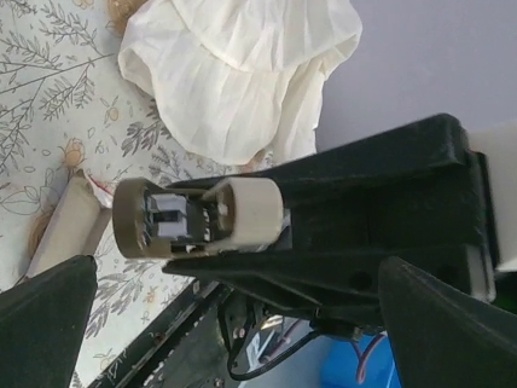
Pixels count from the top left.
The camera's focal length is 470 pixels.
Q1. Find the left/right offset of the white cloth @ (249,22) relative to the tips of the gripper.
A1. right 0.3 inches

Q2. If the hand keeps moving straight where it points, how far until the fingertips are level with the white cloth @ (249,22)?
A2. 12.2 inches

